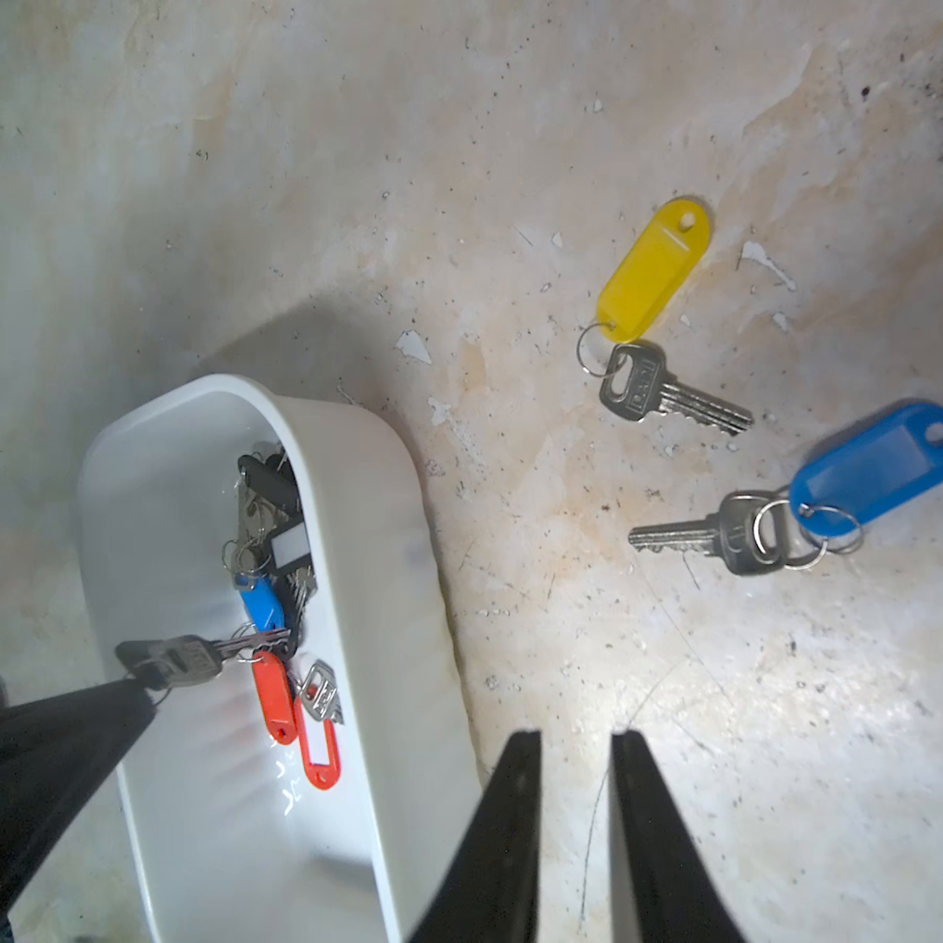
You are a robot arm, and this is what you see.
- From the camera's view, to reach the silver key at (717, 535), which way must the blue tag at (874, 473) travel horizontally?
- Left
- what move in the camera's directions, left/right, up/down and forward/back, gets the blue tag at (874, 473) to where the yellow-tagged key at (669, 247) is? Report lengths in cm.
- Left: 5.3 centimetres, up: 6.8 centimetres, forward: 2.2 centimetres
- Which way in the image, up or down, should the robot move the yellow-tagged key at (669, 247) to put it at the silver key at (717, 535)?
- Down
